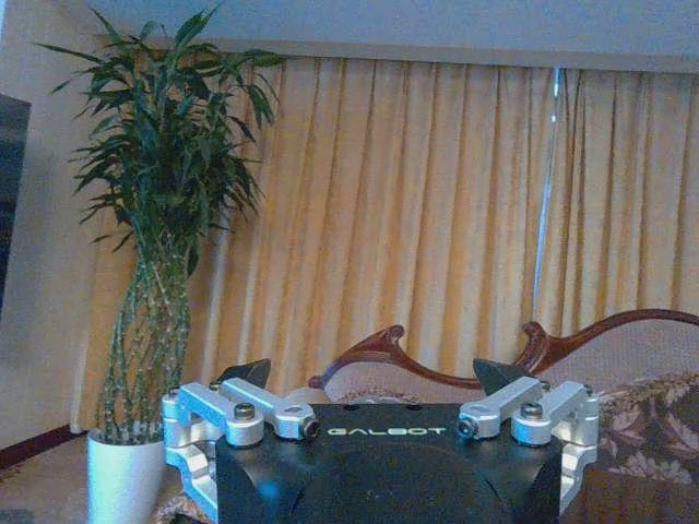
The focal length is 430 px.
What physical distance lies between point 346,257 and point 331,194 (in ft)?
1.197

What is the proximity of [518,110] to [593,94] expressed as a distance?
42.0 cm

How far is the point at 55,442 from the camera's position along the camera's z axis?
2.351 m

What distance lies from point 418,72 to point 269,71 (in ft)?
2.864

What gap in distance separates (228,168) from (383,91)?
1.112m

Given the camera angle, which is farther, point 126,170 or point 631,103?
point 631,103

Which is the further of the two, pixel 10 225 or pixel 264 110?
pixel 264 110

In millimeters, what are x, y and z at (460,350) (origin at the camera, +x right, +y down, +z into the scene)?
(587, 449, 2318)

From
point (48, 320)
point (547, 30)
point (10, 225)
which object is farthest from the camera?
point (48, 320)

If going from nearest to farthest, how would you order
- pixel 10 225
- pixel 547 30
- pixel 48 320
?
pixel 10 225 → pixel 547 30 → pixel 48 320

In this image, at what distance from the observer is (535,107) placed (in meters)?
2.338

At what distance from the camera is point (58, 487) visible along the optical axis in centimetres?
193.8

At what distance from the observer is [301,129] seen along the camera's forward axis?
2.479 meters

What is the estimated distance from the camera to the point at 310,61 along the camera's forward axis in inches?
98.75

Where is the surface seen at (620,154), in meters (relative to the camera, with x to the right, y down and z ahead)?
(1.454, -0.613, 2.301)

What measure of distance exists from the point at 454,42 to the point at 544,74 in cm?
60.0

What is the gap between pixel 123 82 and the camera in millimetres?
1868

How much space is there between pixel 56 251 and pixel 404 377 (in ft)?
6.321

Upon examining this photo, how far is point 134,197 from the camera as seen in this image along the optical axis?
5.745ft

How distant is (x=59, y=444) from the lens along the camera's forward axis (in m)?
2.366

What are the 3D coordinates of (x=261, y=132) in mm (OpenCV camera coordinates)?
(-509, -767, 2433)

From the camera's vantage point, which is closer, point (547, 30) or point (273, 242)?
point (547, 30)

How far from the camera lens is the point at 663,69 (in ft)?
7.309
